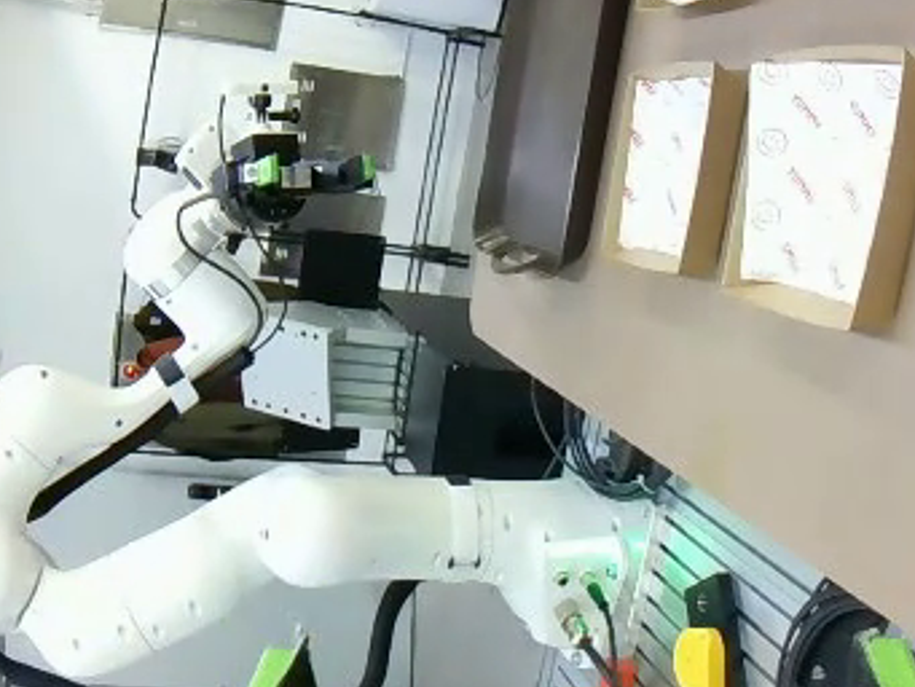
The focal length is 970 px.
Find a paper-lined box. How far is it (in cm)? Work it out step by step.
Pixel: (680, 127)
Edge pixels: (657, 268), (689, 64)
Span in pixels = sqrt((689 - 657)^2 + (268 - 64)^2) = 206 px
Actual span ≈ 14.9 cm
Distance = focal length * actual span / span in pixels = 970 * 14.9 / 206 = 70.2 cm
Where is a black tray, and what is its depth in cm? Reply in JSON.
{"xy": [567, 9], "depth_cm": 93.3}
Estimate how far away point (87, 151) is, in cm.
368.3
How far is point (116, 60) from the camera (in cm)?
365.5
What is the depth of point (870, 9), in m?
0.505
